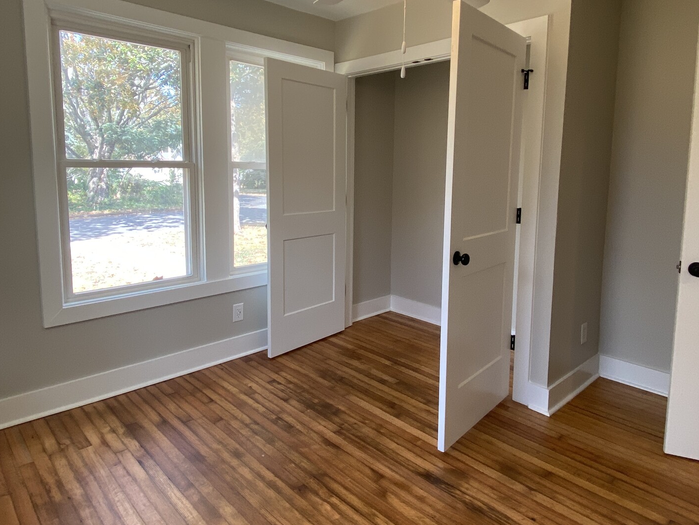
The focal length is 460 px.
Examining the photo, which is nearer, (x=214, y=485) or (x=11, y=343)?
(x=214, y=485)

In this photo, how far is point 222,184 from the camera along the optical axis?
123 inches

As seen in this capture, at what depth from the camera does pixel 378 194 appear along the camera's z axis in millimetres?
4169

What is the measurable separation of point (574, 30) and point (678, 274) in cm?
133

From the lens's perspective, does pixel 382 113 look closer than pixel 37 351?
No

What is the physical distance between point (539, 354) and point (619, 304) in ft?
2.57

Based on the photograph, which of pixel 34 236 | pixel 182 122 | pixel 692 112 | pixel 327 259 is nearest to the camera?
pixel 692 112

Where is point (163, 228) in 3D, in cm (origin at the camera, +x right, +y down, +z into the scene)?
(-119, -23, 297)

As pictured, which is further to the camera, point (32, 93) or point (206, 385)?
point (206, 385)

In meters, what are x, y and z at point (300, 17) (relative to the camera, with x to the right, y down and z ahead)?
(-0.37, -1.86, 3.33)

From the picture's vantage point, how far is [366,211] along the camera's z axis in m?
4.10

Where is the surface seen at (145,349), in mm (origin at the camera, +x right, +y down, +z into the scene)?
(-1264, 525, 2961)

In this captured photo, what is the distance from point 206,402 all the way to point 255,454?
0.63m

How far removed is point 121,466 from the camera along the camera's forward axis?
7.27 feet

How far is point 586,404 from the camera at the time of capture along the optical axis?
274 cm

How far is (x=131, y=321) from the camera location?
2870 millimetres

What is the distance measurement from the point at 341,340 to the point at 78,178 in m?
2.14

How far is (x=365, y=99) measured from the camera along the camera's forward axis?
3826mm

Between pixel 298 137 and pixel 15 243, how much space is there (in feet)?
5.82

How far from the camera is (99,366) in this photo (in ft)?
9.15

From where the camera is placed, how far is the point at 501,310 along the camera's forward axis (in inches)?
103

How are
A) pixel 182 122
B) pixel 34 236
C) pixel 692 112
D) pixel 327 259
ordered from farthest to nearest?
pixel 327 259 → pixel 182 122 → pixel 34 236 → pixel 692 112

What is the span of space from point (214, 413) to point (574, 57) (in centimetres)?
274
